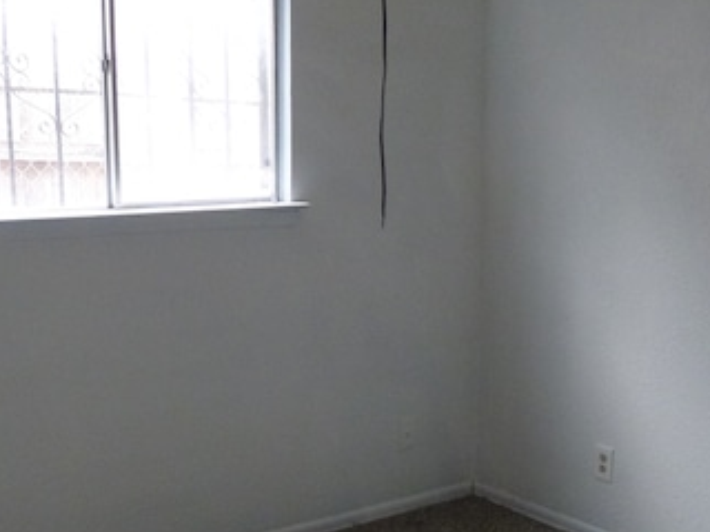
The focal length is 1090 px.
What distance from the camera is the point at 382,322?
12.1 feet

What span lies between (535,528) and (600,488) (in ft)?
0.93

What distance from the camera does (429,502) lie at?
390 centimetres

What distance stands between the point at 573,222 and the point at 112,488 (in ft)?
5.50

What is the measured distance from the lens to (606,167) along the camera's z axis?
343cm

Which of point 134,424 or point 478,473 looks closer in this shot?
point 134,424

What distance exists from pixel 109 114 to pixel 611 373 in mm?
1741

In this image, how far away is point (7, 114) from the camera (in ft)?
9.70

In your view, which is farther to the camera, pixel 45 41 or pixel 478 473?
pixel 478 473

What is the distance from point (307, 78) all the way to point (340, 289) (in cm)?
68

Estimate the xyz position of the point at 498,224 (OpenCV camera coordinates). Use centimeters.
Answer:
(50, -14, 384)

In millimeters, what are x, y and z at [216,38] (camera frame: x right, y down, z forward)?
(-413, -675, 3317)

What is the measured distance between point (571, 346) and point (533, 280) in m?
0.27

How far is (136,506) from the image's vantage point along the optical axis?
324cm

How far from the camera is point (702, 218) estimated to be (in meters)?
3.16

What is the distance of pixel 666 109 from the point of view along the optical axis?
3235mm

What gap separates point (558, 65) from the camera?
3566mm

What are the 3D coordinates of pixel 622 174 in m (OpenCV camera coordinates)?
(0.83, -0.28, 3.38)

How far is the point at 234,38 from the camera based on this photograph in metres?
3.35

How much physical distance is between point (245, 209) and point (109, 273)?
1.52ft

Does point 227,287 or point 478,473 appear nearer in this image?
point 227,287
